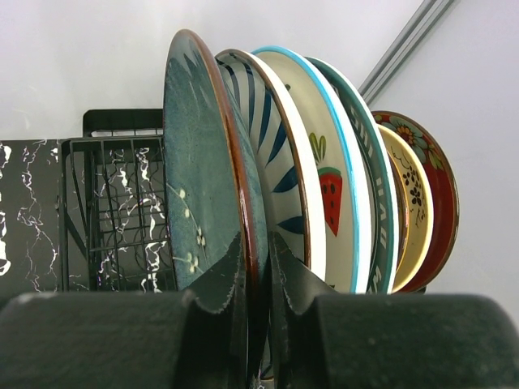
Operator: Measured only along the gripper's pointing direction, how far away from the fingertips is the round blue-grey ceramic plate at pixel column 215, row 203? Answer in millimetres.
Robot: 44 millimetres
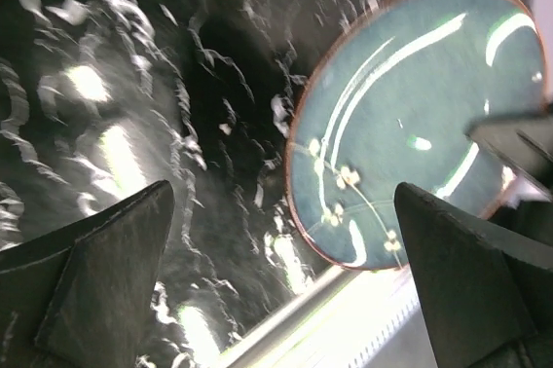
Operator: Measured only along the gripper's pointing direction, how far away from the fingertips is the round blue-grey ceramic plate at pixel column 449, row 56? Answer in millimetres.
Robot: 121 millimetres
